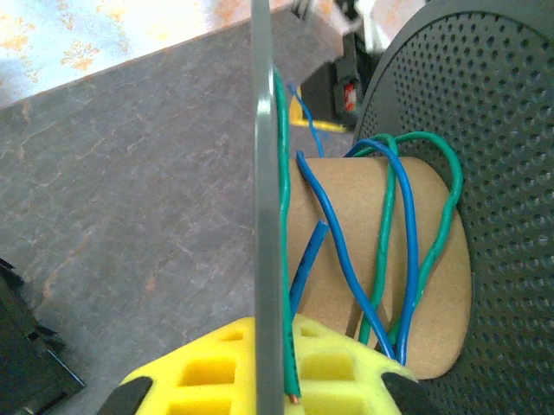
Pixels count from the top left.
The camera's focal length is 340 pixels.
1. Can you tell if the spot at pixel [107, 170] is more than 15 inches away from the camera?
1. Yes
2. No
1
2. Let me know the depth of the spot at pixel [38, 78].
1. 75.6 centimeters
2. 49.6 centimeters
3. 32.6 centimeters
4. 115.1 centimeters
2
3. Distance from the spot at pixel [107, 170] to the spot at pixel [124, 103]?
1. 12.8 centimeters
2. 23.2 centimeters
1
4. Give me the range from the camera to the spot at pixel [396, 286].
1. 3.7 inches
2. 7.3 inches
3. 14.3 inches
1
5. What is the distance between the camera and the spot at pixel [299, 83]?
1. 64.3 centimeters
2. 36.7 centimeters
1
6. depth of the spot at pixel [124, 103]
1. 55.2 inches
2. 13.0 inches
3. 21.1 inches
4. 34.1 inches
3
